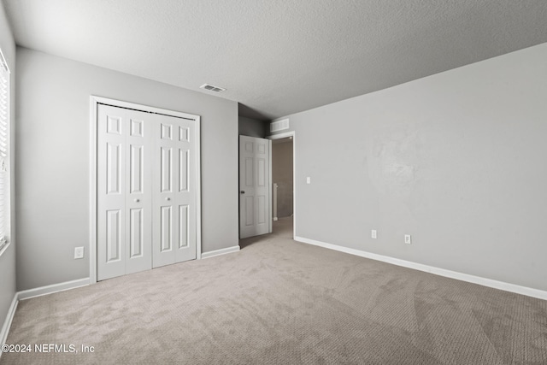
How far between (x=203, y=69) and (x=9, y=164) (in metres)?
2.11

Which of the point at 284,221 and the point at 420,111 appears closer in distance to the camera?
the point at 420,111

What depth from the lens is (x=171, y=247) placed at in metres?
3.51

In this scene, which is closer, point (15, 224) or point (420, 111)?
point (15, 224)

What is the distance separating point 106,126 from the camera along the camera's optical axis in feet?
9.81

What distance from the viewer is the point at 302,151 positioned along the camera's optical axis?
489cm

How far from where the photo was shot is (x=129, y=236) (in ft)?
10.4

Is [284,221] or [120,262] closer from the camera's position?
[120,262]

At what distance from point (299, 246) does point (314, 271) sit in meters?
1.25

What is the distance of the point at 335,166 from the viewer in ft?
14.2

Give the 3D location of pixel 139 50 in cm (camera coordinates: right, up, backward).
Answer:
(-139, 137, -259)

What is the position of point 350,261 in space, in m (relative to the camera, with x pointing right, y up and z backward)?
(1.14, -1.16, -3.65)

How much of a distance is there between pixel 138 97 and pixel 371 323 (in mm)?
3630

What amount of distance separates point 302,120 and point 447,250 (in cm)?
317

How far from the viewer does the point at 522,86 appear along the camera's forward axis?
8.49 ft

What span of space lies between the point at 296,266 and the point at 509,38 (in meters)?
3.36

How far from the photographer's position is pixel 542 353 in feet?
5.52

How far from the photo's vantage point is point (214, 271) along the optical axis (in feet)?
10.6

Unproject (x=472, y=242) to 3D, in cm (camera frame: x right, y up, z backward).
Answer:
(232, -70, -290)

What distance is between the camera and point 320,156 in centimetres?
457

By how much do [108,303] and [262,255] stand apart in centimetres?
210

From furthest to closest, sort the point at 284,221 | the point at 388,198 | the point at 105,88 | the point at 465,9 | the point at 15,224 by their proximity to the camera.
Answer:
1. the point at 284,221
2. the point at 388,198
3. the point at 105,88
4. the point at 15,224
5. the point at 465,9

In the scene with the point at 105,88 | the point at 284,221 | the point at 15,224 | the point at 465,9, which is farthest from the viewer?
the point at 284,221
